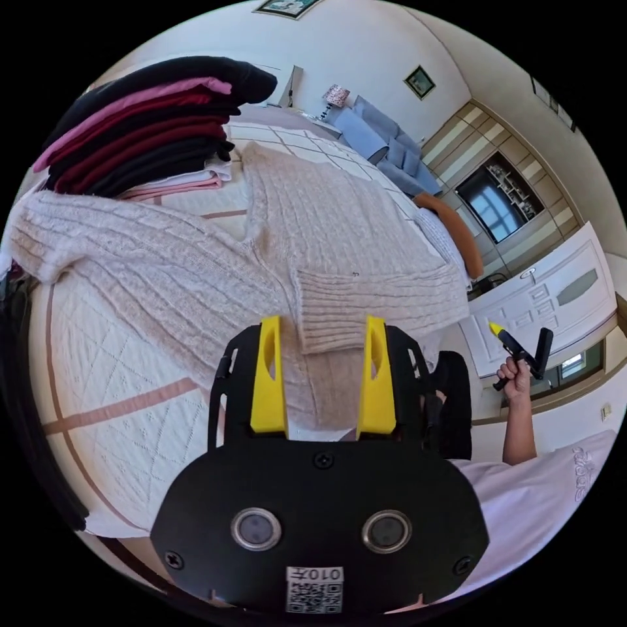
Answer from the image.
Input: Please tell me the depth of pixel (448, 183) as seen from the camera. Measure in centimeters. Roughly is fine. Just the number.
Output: 249
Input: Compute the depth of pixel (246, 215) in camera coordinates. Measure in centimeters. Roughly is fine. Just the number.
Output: 26
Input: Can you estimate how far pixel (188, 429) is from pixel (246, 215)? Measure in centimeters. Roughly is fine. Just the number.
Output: 31
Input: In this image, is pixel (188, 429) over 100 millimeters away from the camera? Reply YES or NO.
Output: YES.
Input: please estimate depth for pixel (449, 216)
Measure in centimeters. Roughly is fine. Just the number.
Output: 52
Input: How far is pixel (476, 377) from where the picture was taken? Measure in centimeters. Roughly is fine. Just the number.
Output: 180
